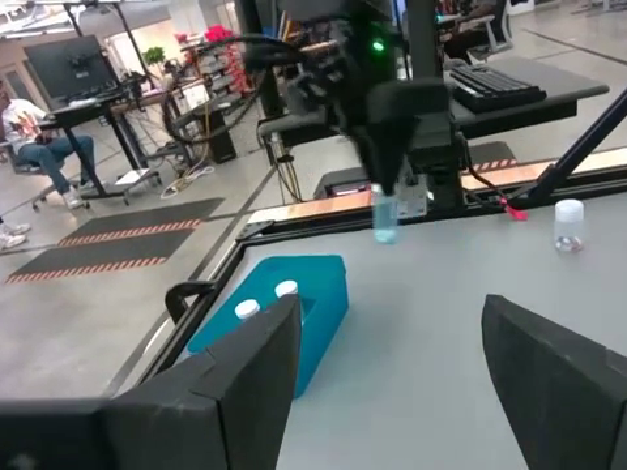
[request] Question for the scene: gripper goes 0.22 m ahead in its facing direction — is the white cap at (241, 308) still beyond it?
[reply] yes
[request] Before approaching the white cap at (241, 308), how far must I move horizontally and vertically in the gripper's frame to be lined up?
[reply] left 0.147 m and down 0.197 m
